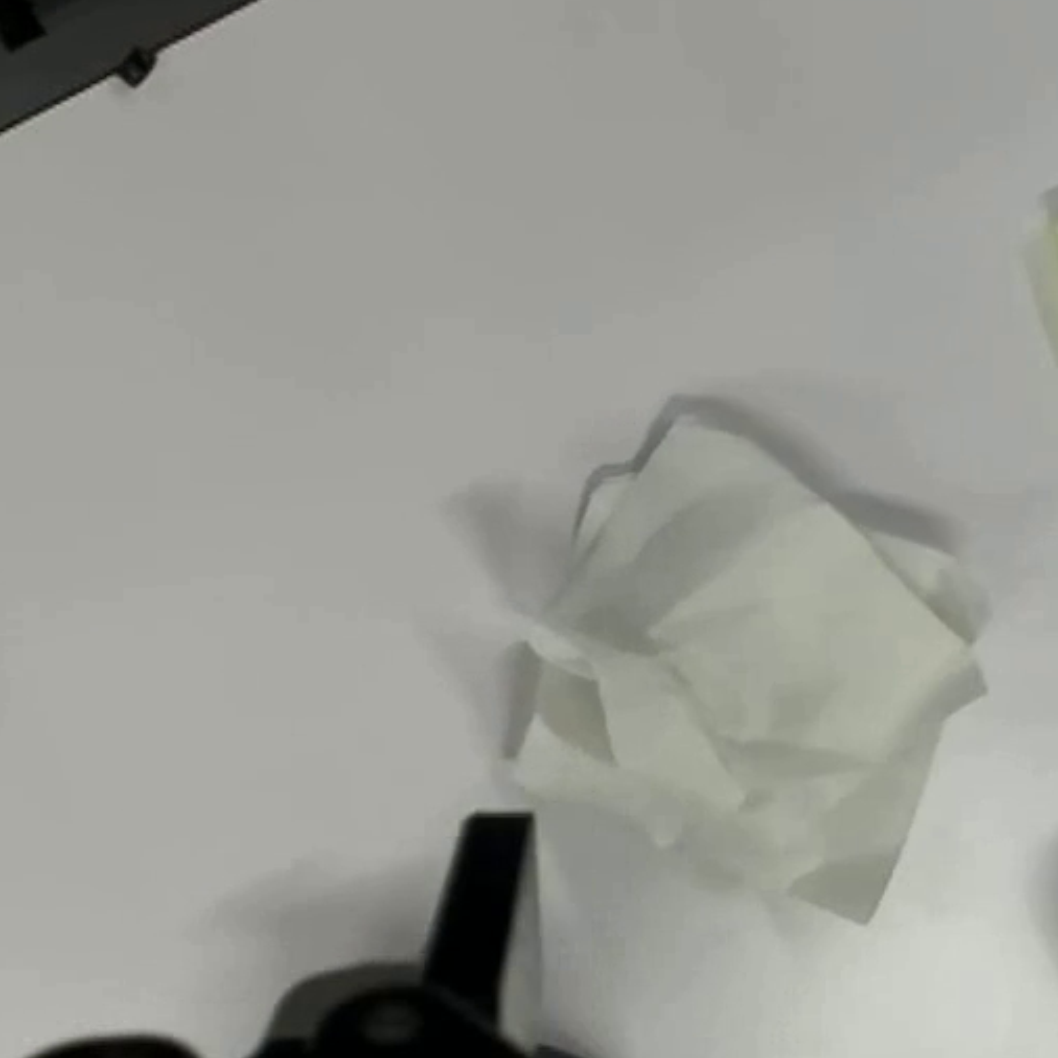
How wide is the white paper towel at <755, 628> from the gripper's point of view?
12.3 cm.
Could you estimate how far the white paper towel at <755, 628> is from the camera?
45.1 cm.
